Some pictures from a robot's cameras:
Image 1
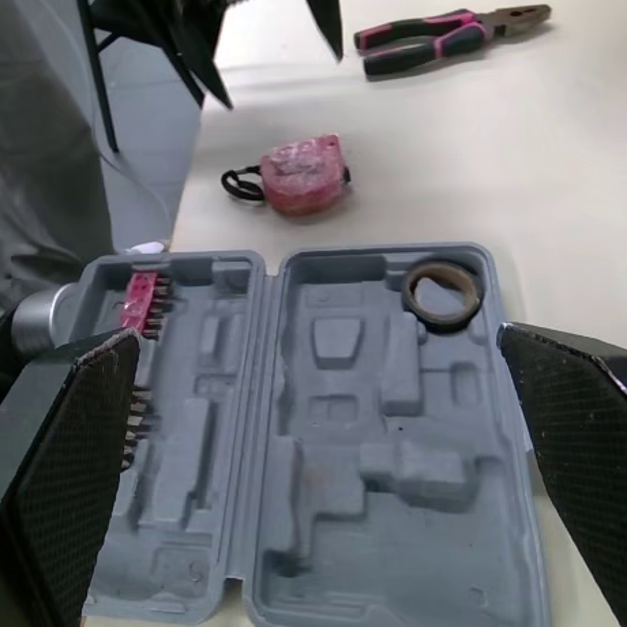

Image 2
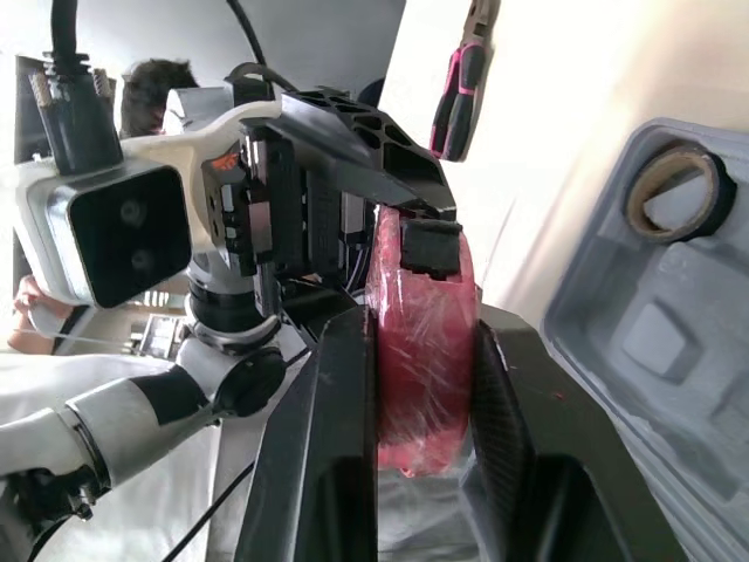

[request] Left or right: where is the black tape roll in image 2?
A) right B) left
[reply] A
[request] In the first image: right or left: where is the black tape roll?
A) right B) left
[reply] A
